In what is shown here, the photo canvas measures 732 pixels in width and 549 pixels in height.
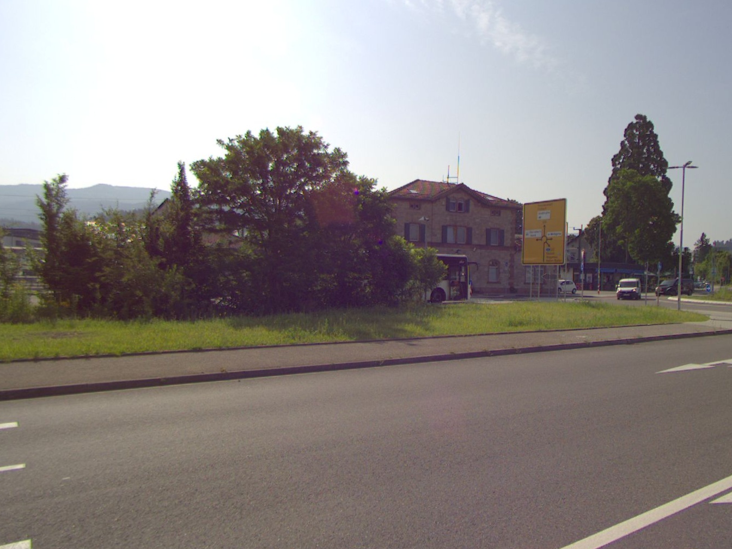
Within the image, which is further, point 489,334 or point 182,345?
point 489,334

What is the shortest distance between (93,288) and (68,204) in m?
5.10

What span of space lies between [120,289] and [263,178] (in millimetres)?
6673

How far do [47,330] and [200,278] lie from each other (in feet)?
25.5

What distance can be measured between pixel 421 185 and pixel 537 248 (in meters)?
24.1

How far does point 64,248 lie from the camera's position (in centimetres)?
1645

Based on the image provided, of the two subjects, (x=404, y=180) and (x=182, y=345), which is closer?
(x=182, y=345)

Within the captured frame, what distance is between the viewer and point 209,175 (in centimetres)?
1805

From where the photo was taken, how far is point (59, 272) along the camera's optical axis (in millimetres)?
16523

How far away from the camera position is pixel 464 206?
52.9 metres

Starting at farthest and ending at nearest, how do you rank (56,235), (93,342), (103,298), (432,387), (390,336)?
(56,235) → (103,298) → (390,336) → (93,342) → (432,387)

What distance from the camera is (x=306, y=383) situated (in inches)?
331

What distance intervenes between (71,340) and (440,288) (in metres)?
24.3

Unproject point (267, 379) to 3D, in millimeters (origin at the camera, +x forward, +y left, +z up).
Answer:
(8521, 1535, -1587)

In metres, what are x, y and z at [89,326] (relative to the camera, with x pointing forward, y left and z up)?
(12.70, 6.26, -1.15)

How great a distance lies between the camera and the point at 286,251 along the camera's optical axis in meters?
20.4

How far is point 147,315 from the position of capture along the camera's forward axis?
13.9 metres

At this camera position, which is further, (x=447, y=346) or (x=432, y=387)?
(x=447, y=346)

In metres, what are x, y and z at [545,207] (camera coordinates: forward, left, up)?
(30.62, -10.45, 3.78)

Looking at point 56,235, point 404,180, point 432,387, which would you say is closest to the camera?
point 432,387

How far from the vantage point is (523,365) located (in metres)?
9.89

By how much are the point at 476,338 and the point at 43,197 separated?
13868 millimetres

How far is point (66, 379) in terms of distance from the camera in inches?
314
